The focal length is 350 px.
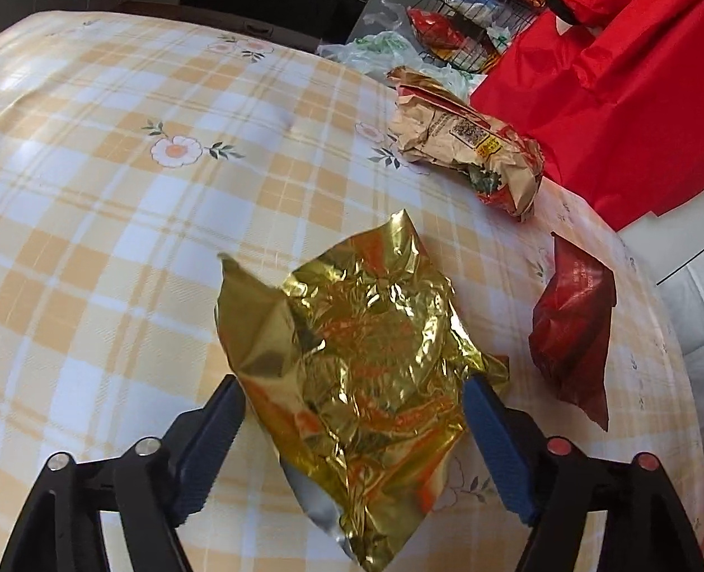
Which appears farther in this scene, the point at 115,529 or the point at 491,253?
the point at 491,253

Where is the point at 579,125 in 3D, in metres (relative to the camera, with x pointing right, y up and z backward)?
(0.306, 0.215, -0.352)

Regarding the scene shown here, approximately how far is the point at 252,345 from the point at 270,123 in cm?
17.4

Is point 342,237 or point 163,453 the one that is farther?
point 342,237

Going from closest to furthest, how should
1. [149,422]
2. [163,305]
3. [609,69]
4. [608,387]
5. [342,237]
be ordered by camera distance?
[149,422] → [163,305] → [342,237] → [608,387] → [609,69]

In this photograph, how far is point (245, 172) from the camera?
180mm

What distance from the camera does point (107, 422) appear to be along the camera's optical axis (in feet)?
0.31

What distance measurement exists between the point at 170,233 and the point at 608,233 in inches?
22.53

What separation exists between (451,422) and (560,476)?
74 mm

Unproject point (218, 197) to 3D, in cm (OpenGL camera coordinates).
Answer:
(-6.8, 4.5, -16.4)

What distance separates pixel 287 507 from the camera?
0.350 feet

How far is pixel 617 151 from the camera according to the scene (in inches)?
13.50

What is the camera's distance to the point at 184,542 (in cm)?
8.4

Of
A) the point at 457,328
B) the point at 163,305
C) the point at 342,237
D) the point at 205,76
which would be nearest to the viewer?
the point at 163,305

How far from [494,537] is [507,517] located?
0.01 metres

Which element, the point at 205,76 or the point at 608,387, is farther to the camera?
the point at 608,387

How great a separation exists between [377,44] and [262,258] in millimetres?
1035

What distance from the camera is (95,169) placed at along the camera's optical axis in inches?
5.43

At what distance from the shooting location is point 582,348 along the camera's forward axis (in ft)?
0.60

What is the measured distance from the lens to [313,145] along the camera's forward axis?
0.715ft

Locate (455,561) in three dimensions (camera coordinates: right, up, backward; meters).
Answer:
(0.048, -0.127, -0.116)

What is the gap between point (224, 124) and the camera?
19.4 cm

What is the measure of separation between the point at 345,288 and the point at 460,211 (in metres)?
0.15
